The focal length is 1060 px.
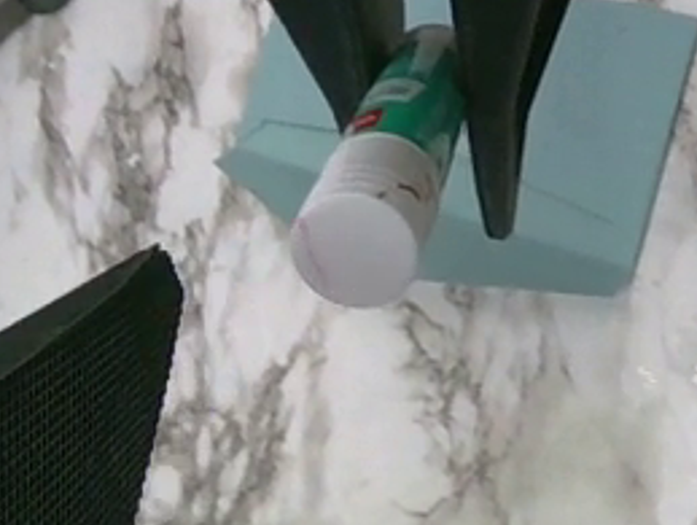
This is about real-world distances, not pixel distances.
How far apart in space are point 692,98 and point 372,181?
310mm

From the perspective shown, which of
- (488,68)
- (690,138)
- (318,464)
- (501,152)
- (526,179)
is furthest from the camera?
(318,464)

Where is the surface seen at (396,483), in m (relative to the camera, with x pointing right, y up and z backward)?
(0.024, -0.100, -0.499)

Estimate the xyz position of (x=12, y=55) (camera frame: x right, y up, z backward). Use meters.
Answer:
(-0.197, 0.123, -0.642)

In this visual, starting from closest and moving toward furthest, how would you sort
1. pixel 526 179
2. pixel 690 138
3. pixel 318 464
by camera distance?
pixel 690 138 < pixel 526 179 < pixel 318 464

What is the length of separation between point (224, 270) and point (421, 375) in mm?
123

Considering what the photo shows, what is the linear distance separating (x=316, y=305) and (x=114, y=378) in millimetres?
392

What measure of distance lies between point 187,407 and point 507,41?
406 millimetres

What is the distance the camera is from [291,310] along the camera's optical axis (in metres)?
0.53

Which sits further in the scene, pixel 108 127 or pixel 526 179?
pixel 108 127

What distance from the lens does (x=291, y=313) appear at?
0.53 m

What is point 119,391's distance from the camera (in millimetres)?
135

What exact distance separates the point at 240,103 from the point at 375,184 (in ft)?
1.33

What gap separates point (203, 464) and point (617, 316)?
0.23m

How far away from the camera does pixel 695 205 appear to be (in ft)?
1.40

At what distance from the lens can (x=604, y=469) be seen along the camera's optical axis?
17.57 inches

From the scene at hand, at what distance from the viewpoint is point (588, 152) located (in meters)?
0.45

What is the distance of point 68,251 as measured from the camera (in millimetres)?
611

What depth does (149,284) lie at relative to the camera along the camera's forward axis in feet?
0.48

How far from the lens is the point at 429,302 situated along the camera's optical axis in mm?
492

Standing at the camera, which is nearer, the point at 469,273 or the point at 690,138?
the point at 690,138

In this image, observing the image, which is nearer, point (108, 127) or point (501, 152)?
point (501, 152)

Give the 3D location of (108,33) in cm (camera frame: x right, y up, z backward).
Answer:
(-13.3, 12.9, -60.3)
